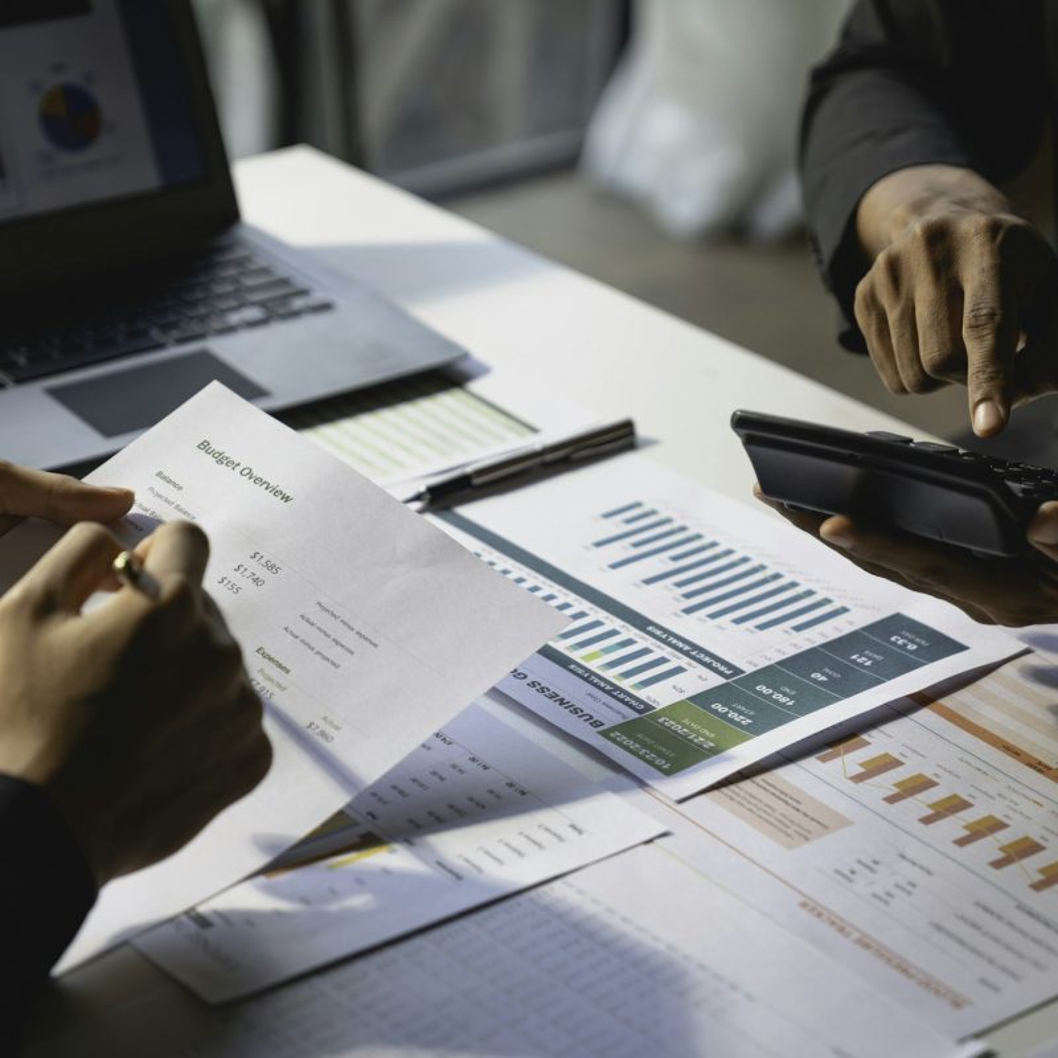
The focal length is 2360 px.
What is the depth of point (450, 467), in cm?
108.3
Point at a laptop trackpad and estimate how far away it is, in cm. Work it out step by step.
Pixel: (148, 393)
Edge pixels: (61, 404), (267, 390)
Apparent span = √((267 - 61)² + (404 - 390)²) = 206 px
Real span ≈ 10.0 cm
Depth = focal length · real span / apparent span = 2360 · 10.0 / 206 = 114.6 cm
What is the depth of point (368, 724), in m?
0.856
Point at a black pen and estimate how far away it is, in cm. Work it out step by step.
Pixel: (527, 462)
Edge pixels: (405, 501), (635, 427)
Apparent span = √((635 - 405)² + (501 - 427)²) = 242 px
Real span ≈ 11.2 cm
Depth = focal length · real span / apparent span = 2360 · 11.2 / 242 = 109.2 cm
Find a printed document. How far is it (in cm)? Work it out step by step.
Pixel: (701, 620)
Edge pixels: (439, 521), (1022, 648)
Apparent span = √((1022 - 439)² + (648 - 521)²) = 597 px
Real span ≈ 24.7 cm
Depth = focal length · real span / apparent span = 2360 · 24.7 / 597 = 97.6 cm
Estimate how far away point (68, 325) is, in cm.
119.9
